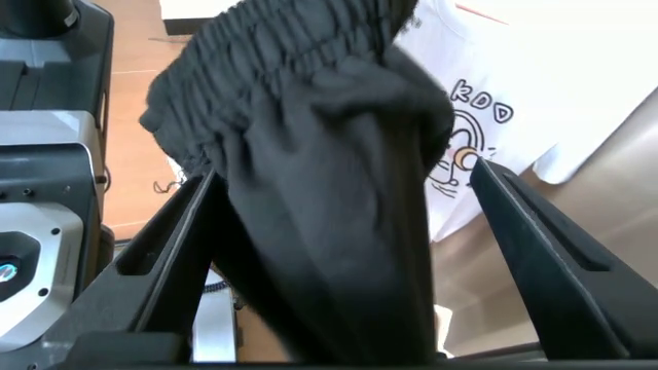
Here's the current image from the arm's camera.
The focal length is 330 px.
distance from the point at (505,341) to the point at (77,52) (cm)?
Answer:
Around 104.1 cm, point to point.
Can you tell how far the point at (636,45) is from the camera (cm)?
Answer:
It's 41.7 cm away.
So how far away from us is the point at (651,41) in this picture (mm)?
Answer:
Depth: 409 mm.
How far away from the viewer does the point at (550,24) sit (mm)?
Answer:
About 428 mm.
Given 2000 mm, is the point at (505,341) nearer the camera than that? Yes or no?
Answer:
yes
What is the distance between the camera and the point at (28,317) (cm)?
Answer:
Roughly 30.0 cm.
